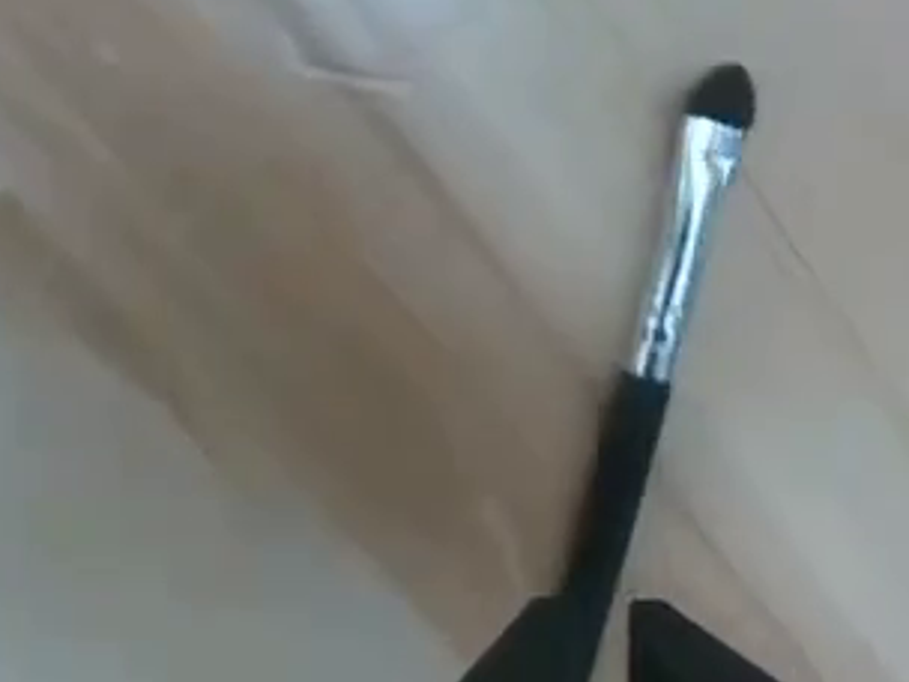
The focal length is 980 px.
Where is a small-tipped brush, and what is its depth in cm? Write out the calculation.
Position in the image: (668, 279)
Edges: (577, 602), (732, 65)
Size in pixels = sqrt((732 - 577)**2 + (602 - 65)**2) = 559 px
Real size ~ 6.7 cm
Depth = focal length * real size / size in pixels = 980 * 6.7 / 559 = 11.7 cm
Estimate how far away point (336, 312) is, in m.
0.110
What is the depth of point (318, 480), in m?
0.115
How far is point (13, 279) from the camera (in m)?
0.102
